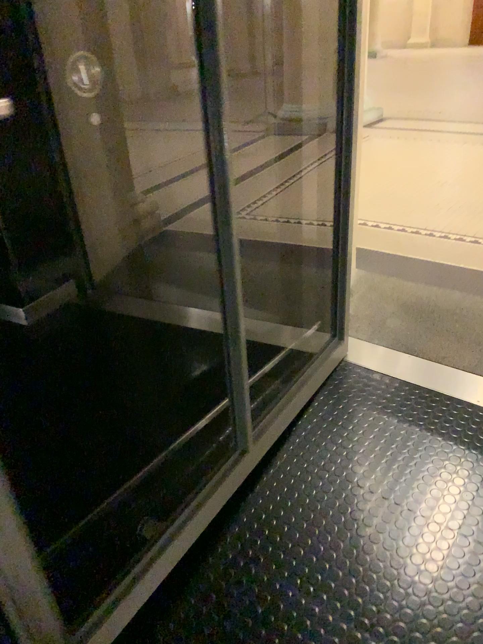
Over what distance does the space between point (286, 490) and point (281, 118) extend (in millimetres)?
1020

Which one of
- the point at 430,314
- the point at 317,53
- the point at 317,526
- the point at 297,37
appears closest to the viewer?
the point at 317,526

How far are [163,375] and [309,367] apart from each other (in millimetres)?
646

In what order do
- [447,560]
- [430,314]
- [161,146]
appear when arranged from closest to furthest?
[161,146] → [447,560] → [430,314]

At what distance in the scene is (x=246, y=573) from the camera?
128 cm

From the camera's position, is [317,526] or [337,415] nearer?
[317,526]

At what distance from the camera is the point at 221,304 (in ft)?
4.09

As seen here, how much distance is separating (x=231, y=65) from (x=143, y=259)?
526 mm

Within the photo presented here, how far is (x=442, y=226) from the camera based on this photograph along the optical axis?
3.12 meters

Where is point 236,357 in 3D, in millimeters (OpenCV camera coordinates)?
(-10, 105, 1329)

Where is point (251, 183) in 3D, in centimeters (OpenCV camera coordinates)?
(3, -34, 138)

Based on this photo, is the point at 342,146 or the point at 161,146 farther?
the point at 342,146

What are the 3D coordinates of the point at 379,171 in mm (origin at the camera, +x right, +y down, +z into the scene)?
(1081, -1116, 4152)

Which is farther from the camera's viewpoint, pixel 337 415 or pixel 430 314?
pixel 430 314

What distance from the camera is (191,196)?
112 cm

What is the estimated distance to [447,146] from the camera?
4621mm

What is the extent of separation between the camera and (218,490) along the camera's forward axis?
4.57ft

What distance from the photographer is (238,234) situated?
1.40 metres

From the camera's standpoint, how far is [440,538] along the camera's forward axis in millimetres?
1315

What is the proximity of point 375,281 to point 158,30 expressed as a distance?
1738 millimetres

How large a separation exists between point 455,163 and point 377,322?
2600 mm

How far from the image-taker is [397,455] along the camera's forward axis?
1.55 m

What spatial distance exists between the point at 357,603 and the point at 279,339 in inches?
28.6
